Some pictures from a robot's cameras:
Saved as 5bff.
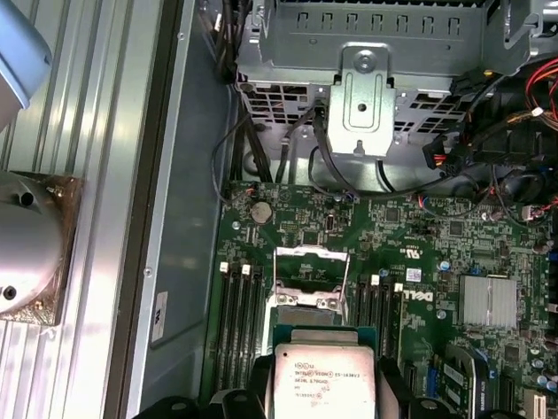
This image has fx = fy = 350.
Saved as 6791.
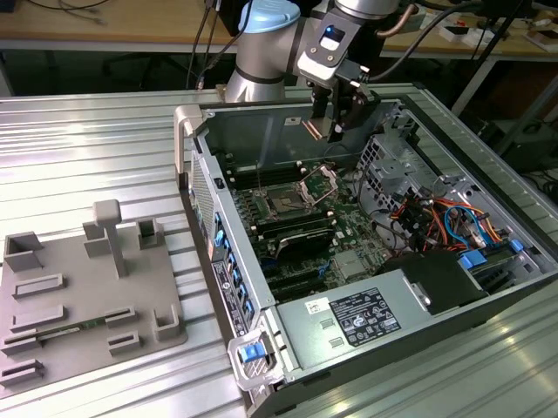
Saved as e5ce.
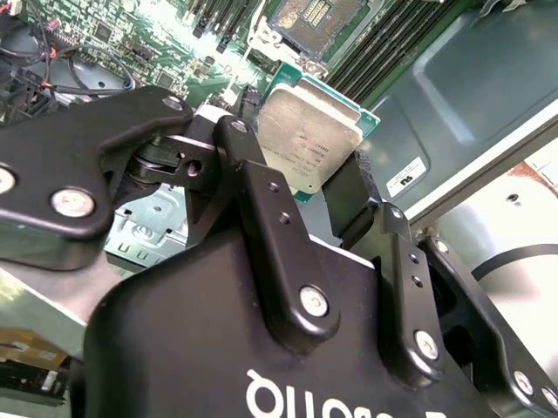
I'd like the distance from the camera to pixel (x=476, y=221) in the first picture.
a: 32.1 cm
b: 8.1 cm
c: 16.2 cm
a

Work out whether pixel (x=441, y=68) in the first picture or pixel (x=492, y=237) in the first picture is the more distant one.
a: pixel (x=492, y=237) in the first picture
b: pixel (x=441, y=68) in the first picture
a

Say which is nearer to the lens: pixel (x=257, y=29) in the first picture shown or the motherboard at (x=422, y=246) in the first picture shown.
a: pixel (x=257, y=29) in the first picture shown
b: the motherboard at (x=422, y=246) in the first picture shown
a

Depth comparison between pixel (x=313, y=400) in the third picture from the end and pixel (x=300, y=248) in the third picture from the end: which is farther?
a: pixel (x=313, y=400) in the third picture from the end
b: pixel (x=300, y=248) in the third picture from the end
b

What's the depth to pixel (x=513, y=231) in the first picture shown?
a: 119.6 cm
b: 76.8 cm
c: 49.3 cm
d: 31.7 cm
d

